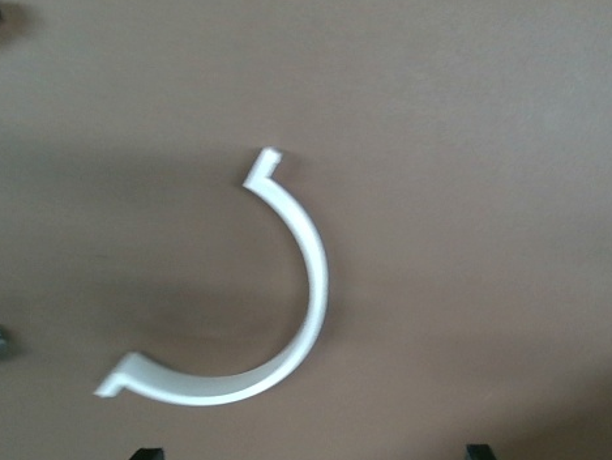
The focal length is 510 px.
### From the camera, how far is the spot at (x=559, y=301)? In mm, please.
326

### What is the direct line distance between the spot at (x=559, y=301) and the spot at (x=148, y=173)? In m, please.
0.279

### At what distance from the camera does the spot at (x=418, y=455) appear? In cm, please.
35.4

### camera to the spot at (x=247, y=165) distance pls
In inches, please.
12.5

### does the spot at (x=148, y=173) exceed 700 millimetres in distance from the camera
no

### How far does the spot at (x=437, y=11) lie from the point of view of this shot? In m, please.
0.294

